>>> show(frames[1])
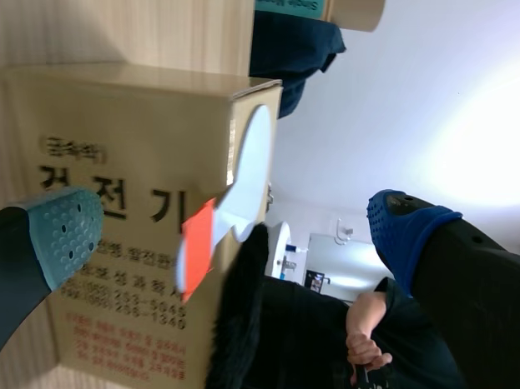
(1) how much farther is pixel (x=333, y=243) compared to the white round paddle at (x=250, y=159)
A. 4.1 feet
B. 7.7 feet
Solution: B
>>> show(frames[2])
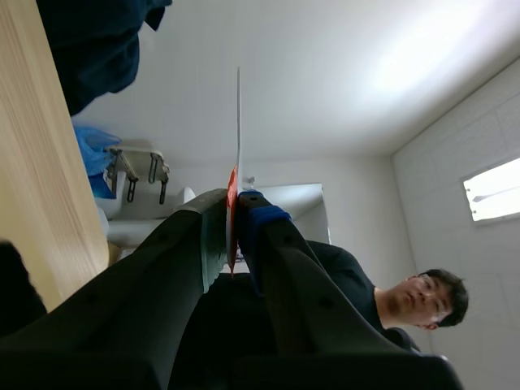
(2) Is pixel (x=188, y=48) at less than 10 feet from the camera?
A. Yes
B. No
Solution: A
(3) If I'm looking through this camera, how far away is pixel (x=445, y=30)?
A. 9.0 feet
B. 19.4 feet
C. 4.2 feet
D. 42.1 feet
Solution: C
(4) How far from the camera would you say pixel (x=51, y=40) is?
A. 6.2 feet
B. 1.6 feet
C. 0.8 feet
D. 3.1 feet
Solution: B
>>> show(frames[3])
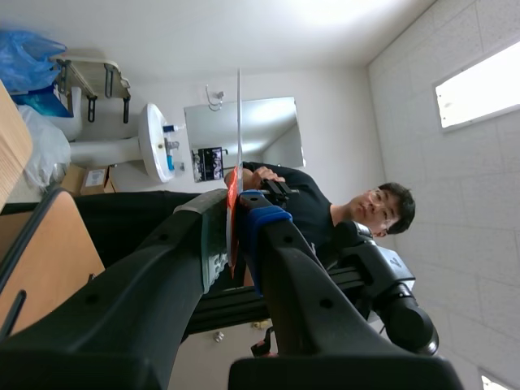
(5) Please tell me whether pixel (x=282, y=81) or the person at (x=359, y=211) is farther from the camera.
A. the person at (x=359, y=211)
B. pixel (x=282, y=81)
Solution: B
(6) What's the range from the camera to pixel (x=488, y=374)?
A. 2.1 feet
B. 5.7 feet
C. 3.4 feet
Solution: B
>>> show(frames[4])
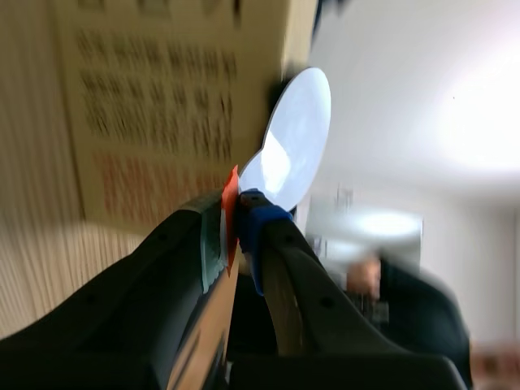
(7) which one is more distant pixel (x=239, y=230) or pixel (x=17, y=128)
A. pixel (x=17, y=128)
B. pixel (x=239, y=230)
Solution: A
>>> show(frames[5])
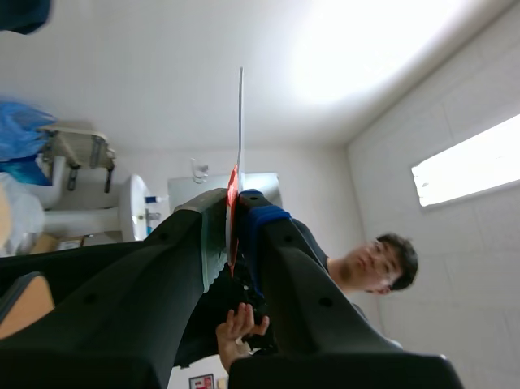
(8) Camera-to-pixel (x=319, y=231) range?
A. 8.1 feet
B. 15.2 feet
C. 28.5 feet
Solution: A
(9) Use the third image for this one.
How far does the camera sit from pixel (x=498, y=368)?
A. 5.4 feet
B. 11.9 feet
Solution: A
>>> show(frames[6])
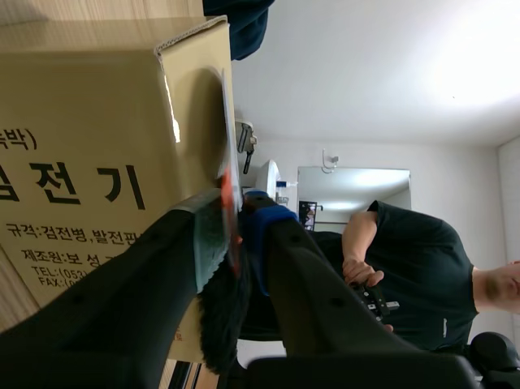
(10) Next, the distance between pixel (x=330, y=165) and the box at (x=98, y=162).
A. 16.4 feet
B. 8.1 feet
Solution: B
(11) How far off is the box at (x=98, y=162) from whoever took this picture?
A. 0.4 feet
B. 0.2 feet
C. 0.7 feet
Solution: A
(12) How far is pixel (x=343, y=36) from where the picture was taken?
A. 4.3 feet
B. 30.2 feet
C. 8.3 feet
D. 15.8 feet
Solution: A
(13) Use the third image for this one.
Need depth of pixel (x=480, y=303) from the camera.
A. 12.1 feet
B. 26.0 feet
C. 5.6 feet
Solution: C
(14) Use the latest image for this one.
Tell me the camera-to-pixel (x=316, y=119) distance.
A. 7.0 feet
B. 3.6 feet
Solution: A
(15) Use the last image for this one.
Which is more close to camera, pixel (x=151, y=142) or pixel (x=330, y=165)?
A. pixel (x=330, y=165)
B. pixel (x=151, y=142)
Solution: B
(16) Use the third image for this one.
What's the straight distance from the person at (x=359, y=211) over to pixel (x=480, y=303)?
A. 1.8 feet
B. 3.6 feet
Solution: B
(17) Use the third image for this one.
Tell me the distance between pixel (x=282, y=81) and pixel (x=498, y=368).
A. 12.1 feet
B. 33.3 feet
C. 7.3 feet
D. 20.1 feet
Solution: C
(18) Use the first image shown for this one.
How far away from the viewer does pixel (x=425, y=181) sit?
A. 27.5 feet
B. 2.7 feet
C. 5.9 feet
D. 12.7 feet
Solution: C
